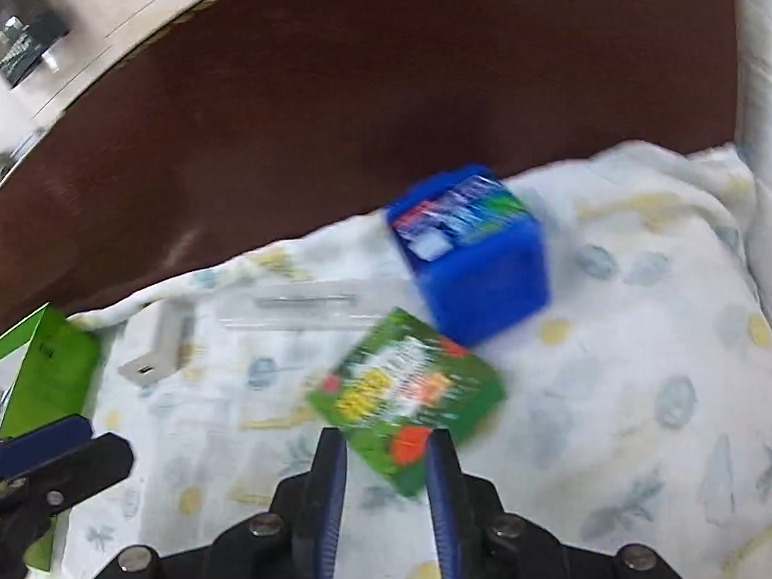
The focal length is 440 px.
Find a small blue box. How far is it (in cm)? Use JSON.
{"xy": [469, 242], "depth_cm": 14.0}
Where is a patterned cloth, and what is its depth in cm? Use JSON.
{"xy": [650, 418], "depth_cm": 13.6}
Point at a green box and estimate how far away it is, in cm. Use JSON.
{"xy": [59, 353], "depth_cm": 26.5}
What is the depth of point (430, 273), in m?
0.140
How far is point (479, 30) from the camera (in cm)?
14.3
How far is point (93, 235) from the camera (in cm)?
23.3
